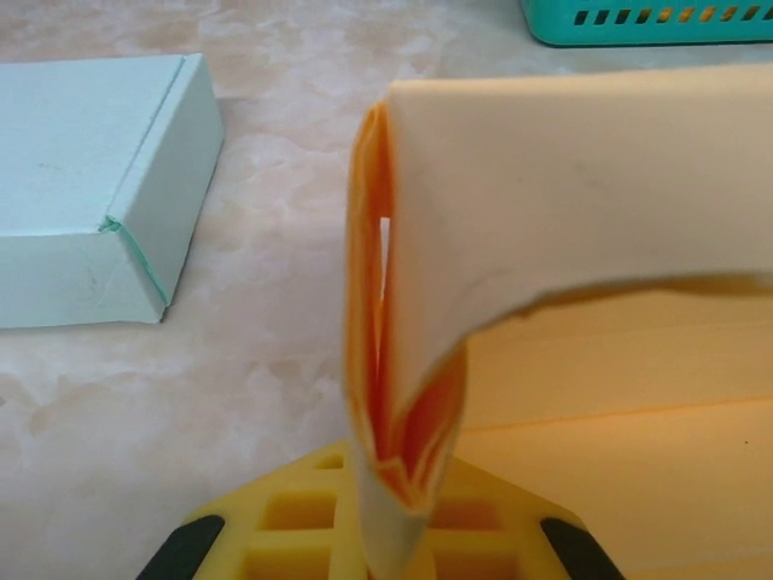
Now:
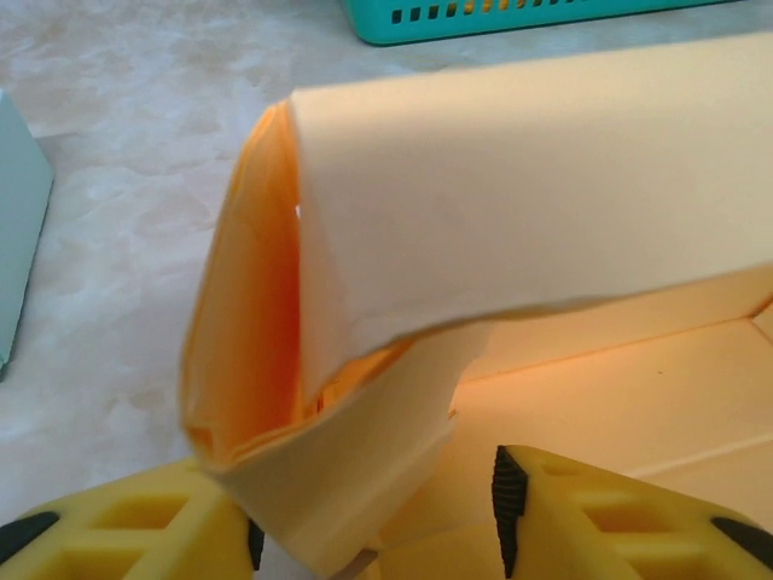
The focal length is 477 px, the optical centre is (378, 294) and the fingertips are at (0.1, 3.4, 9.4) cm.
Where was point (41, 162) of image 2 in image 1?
[216, 122]
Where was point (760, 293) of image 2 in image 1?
out of view
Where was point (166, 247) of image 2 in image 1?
[316, 223]
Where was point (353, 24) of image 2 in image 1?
[529, 21]
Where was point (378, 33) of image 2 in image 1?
[556, 33]
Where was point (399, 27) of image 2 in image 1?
[580, 29]
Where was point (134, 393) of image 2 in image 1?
[273, 360]
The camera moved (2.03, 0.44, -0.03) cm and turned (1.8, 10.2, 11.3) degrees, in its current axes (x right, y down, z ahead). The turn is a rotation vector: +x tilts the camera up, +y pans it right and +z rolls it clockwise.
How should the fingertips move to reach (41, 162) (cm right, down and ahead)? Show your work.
In image 1: (216, 122)
Lens distortion: too large to triangulate
Depth ≈ 20.1 cm
Right of the camera ≈ -14.4 cm
Down from the camera ≈ -5.6 cm
From the fingertips = (right, down, depth) - fingertips = (-14.4, -5.6, 20.1) - (0.1, 3.4, 9.4) = (-14.5, -9.0, 10.7) cm
Between the fingers? no
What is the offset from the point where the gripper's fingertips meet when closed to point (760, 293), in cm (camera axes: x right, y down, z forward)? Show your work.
In image 1: out of view, so can't triangulate
Depth ≈ 14.1 cm
Right of the camera ≈ 11.5 cm
Down from the camera ≈ 0.0 cm
From the fingertips = (right, down, depth) - fingertips = (11.5, 0.0, 14.1) - (0.1, 3.4, 9.4) = (11.4, -3.4, 4.7) cm
Between the fingers? no
